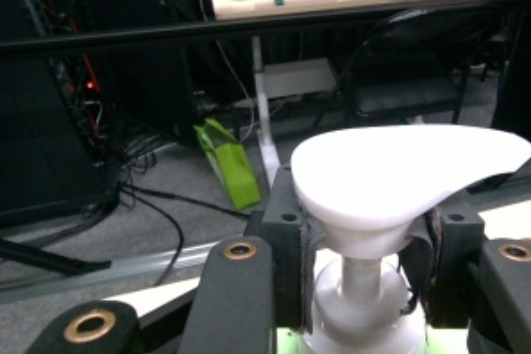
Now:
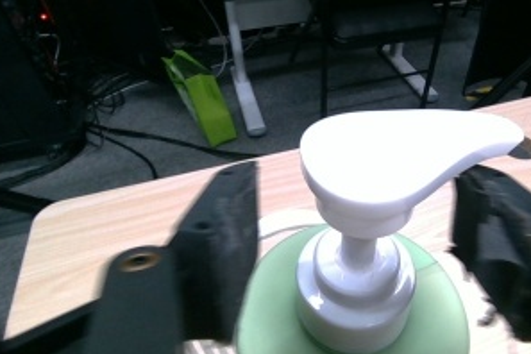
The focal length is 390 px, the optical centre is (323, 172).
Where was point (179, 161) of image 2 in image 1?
[205, 224]
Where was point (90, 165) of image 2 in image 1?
[121, 225]
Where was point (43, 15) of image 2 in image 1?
[90, 83]
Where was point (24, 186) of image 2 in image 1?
[58, 245]
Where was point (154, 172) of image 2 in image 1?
[181, 234]
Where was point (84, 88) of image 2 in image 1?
[120, 149]
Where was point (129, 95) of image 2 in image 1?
[161, 156]
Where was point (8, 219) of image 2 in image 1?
[41, 278]
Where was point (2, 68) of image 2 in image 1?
[51, 137]
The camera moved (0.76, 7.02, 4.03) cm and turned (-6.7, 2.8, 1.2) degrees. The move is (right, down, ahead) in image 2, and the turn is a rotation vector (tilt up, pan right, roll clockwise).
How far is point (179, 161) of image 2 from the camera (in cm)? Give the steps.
Match in image 1: (205, 224)
Lens distortion: small
Corrected for the turn = (205, 224) rotated by (6.7, -2.8, -1.2) degrees = (186, 181)
Disparity in y = 181 - 161 = 20 px
Pixels from centre = 181 - 172 = 9 px
Depth = (focal length × move down - pixels from centre × move ahead) / disparity = (390 × 7.02 - 9 × 4.03) / 20 = (2737.8 - 36.27) / 20 = 2701.53 / 20 = 135.1 cm
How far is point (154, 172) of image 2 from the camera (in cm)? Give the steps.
Match in image 1: (181, 234)
Lens distortion: small
Corrected for the turn = (181, 234) rotated by (6.7, -2.8, -1.2) degrees = (162, 192)
Disparity in y = 192 - 172 = 20 px
Pixels from centre = 192 - 172 = 20 px
Depth = (focal length × move down - pixels from centre × move ahead) / disparity = (390 × 7.02 - 20 × 4.03) / 20 = (2737.8 - 80.6) / 20 = 2657.2 / 20 = 132.9 cm
